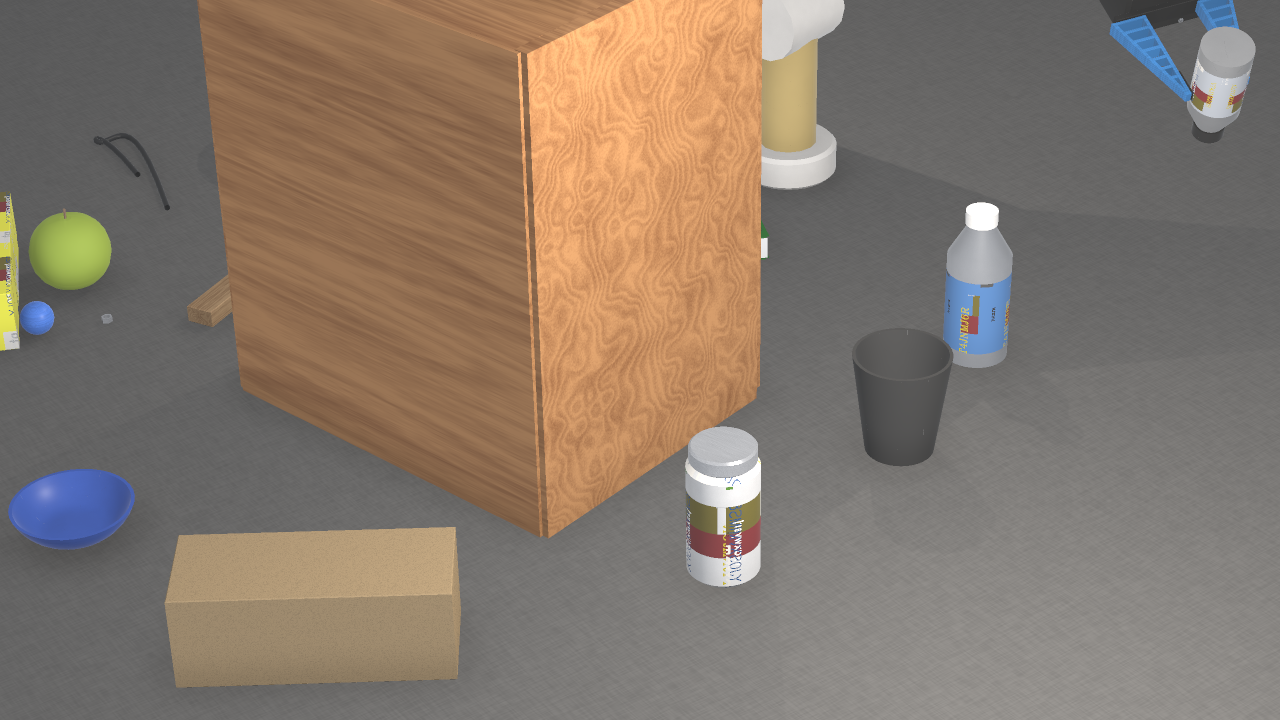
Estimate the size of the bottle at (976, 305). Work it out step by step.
Actual size ≈ 15.9 cm
Edge pixels: (973, 367), (982, 202)
Size in pixels = √((982 - 973)² + (367 - 202)²) = 165 px
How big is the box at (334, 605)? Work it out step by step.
Actual size ≈ 22.8 cm
Edge pixels: (166, 611), (460, 602)
Size in pixels = √((460 - 166)² + (611 - 602)²) = 294 px
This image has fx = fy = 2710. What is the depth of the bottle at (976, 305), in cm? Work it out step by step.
Depth = focal length × actual size / size in pixels = 2710 × 15.9 / 165 = 261.1 cm
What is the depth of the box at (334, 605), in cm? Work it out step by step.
Depth = focal length × actual size / size in pixels = 2710 × 22.8 / 294 = 210.2 cm
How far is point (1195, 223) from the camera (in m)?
2.760
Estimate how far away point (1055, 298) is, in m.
2.638
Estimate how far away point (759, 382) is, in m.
2.504
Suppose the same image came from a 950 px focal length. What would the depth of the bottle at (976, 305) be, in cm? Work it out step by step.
Depth = focal length × actual size / size in pixels = 950 × 15.9 / 165 = 91.5 cm
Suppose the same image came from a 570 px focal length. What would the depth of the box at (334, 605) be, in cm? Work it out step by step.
Depth = focal length × actual size / size in pixels = 570 × 22.8 / 294 = 44.2 cm
